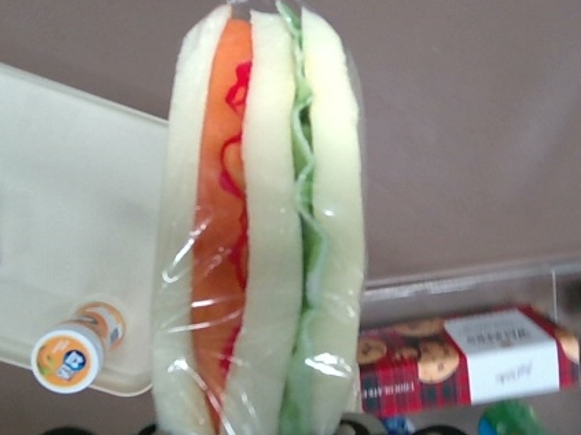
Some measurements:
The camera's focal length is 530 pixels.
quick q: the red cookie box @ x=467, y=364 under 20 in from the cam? Yes.
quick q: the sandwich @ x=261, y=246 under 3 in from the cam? No.
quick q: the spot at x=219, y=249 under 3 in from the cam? No.
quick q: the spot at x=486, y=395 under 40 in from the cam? Yes.
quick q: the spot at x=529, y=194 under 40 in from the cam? Yes.
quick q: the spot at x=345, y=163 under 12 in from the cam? Yes.
